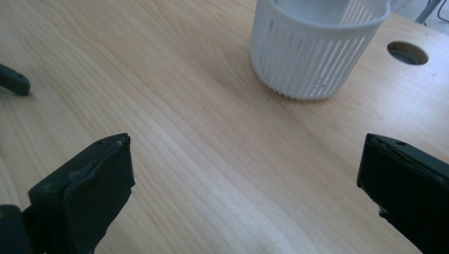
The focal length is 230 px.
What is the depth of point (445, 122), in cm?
23.6
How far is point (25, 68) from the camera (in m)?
0.263
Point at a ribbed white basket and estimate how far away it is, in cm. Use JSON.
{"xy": [311, 50], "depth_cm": 18.5}
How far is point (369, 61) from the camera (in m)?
0.287
